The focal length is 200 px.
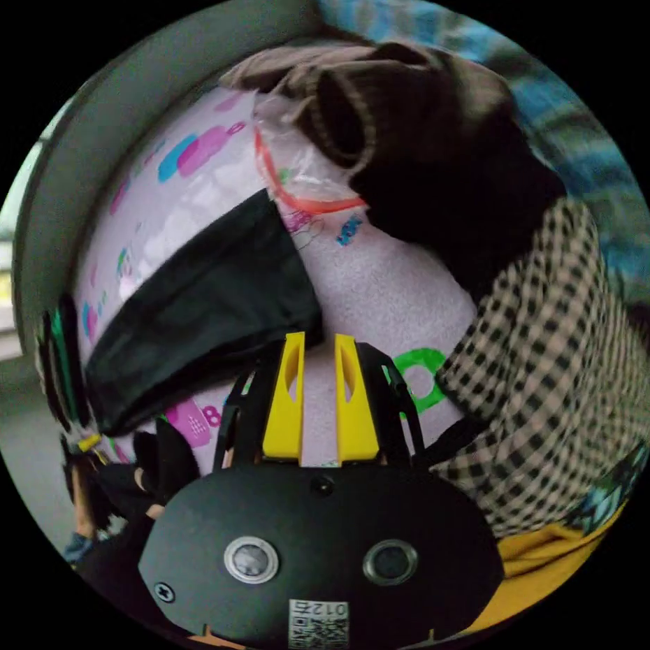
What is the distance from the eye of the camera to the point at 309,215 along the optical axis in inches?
8.96

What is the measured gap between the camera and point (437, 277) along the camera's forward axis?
0.20 metres

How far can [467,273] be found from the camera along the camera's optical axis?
180 millimetres

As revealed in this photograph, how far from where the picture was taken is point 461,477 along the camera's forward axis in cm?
11.2

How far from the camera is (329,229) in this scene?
0.736 feet

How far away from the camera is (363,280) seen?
220mm

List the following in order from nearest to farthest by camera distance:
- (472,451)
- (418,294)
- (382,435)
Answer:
(382,435), (472,451), (418,294)

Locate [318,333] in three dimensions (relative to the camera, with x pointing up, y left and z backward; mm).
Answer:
(-9, 8, -226)

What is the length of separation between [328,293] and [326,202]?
0.339ft

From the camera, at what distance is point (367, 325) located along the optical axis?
0.22 meters

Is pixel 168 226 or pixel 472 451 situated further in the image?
pixel 168 226

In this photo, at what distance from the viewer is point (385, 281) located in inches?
8.51

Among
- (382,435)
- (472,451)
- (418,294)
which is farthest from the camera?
(418,294)

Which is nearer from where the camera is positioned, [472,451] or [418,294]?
[472,451]

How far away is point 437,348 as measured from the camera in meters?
0.21

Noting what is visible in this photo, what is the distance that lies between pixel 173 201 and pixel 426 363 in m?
0.51

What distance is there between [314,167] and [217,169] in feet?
0.66

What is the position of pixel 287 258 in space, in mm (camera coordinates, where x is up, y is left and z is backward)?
(80, 45, -228)

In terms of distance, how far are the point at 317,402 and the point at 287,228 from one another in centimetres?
22.5

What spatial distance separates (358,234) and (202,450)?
0.44 meters

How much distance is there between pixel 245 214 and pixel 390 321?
0.755 feet

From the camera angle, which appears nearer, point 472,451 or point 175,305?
point 472,451

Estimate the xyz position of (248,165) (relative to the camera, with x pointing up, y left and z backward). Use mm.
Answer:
(257, 121, -239)
